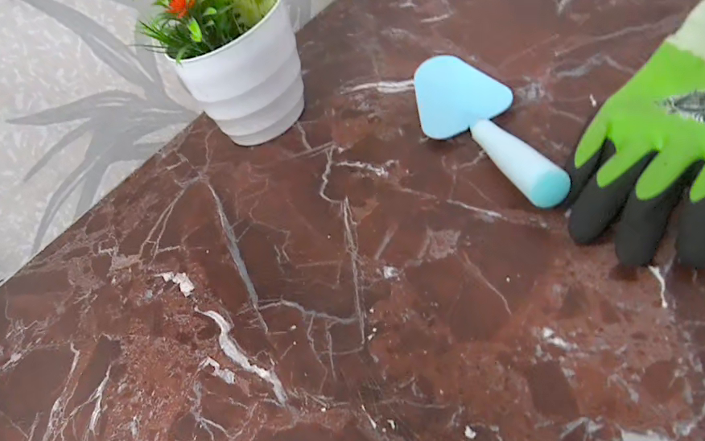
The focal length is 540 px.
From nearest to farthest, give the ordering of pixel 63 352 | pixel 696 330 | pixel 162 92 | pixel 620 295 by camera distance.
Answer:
pixel 696 330 < pixel 620 295 < pixel 63 352 < pixel 162 92

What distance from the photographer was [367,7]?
2.322 ft

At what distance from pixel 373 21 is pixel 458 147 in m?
0.270

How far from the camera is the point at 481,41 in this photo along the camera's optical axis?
0.572 meters

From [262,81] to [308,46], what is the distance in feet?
0.618

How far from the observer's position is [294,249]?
453 mm

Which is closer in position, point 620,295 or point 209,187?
point 620,295

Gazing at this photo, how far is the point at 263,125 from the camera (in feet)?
1.832

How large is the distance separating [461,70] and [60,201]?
508mm

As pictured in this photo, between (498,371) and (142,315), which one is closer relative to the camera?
(498,371)

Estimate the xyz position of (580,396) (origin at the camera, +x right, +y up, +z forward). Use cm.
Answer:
(11.4, -8.7, 31.7)

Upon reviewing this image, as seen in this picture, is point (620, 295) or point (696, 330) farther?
point (620, 295)

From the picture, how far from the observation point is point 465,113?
0.486 metres

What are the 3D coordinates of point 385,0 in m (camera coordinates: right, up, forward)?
(0.033, 0.253, 0.701)

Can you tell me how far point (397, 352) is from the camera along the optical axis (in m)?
0.362

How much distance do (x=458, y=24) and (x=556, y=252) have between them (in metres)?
0.308

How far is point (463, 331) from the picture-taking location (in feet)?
1.183

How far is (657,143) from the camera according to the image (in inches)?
15.56

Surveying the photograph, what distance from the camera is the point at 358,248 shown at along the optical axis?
0.434 metres

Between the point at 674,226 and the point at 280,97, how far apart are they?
1.106 feet

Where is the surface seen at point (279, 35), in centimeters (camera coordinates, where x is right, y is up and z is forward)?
(-7.3, 16.4, 51.8)

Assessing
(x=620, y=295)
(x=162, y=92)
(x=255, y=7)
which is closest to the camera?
(x=620, y=295)

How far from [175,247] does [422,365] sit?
268 mm
